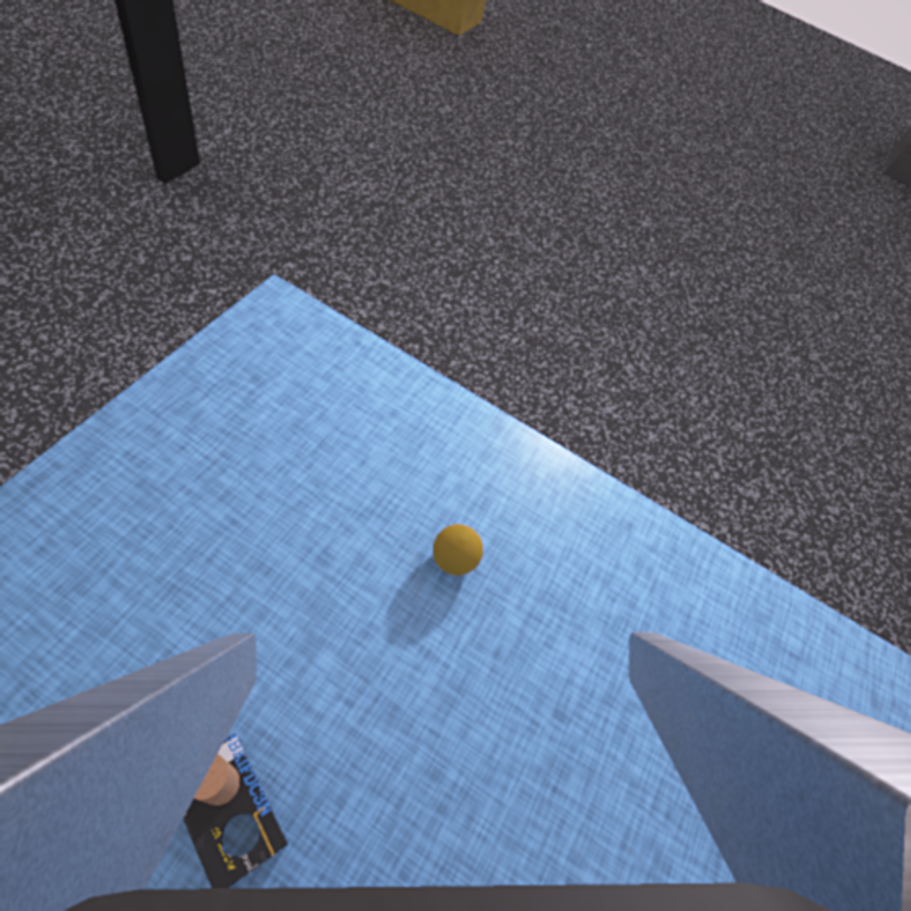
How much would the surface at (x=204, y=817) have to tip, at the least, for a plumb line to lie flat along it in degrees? 90
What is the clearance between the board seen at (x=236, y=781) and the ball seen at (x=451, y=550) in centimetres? 18.0
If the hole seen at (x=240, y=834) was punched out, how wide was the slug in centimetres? 2.3
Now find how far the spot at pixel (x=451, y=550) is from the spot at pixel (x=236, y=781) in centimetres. 20.4
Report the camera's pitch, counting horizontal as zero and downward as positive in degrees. 56
